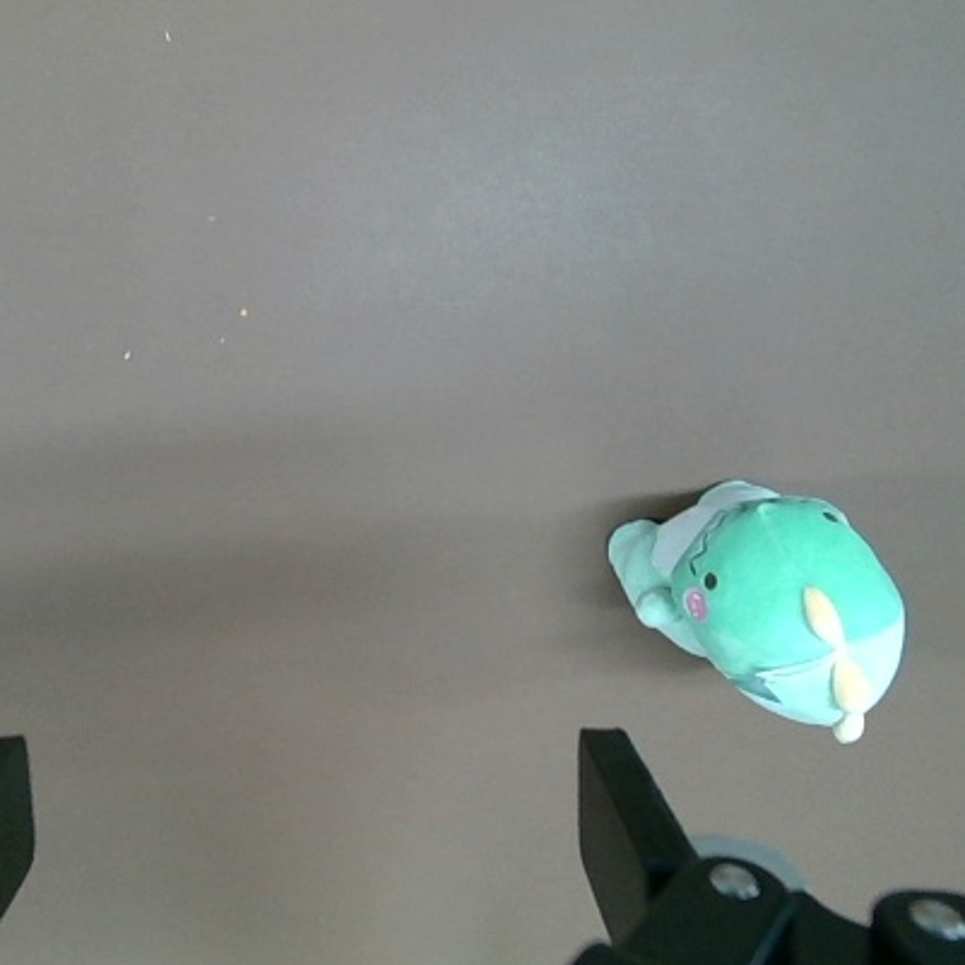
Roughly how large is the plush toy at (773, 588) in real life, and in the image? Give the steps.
True size ≈ 14.7 cm
Endpoints: (672, 517), (894, 674)
Size in pixels = √((894 - 672)² + (674 - 517)²) = 272 px
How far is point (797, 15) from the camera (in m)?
0.572
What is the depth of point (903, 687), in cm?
62.5
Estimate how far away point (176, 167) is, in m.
0.591
